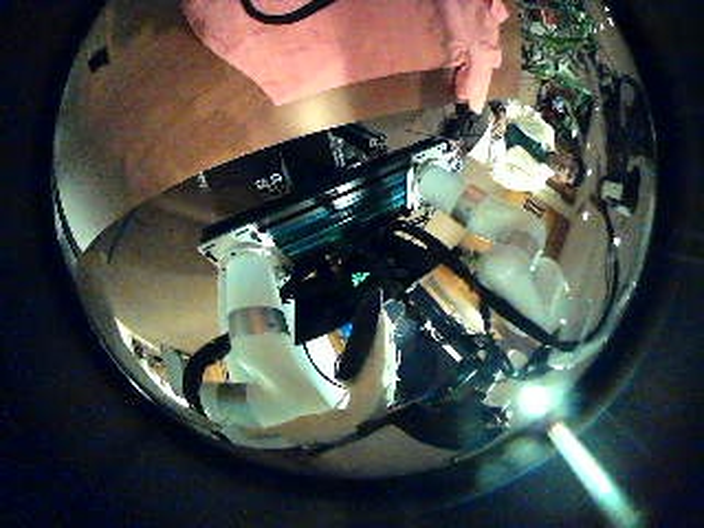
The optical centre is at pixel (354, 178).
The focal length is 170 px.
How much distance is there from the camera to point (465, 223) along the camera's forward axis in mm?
292

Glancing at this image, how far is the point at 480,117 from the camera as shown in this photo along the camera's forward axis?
25.76 inches

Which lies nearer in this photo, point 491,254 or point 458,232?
point 491,254

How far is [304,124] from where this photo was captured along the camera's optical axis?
0.587 ft

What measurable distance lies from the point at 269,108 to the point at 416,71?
0.207 m

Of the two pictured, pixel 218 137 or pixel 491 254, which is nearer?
pixel 218 137

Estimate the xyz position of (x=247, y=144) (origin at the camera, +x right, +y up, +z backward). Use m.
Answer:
(-0.115, 0.037, -0.158)

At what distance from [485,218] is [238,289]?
43.9 cm

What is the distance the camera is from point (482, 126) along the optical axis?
0.687 meters

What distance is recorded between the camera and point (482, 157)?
84.9cm

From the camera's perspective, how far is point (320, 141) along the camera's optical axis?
639 millimetres

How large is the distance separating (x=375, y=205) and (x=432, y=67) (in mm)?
300

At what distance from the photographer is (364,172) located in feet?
1.085

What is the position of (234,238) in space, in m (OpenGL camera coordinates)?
(-0.210, -0.106, -0.241)

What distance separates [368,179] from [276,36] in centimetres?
27.6

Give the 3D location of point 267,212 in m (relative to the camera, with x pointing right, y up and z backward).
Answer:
(-0.154, -0.061, -0.271)

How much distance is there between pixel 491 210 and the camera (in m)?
0.254

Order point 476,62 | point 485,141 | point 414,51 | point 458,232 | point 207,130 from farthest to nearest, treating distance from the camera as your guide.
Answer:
point 458,232
point 485,141
point 476,62
point 414,51
point 207,130

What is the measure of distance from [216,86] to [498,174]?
4.032 feet

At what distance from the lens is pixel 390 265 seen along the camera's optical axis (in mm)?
306

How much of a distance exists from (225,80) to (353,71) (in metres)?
0.137

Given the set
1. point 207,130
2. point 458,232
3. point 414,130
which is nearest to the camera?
point 207,130

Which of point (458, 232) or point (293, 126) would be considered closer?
point (293, 126)
